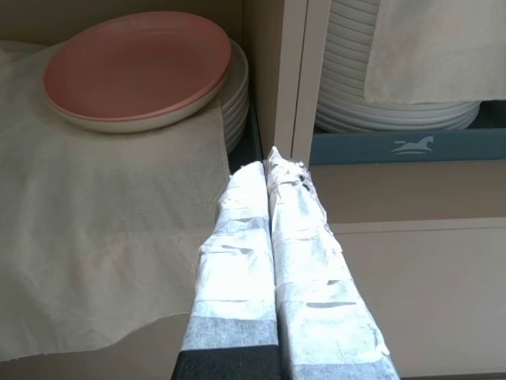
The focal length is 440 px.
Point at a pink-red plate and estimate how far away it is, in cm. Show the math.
Pixel: (135, 74)
Opposite edges: (45, 91), (230, 53)
Size in pixels = √((230 − 45)² + (91 − 53)²) = 189 px
True size ≈ 18.0 cm
Depth = focal length × true size ÷ size in pixels = 440 × 18.0 ÷ 189 = 41.9 cm
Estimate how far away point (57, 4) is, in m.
0.575
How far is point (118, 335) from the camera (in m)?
0.459
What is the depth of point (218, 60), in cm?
42.7
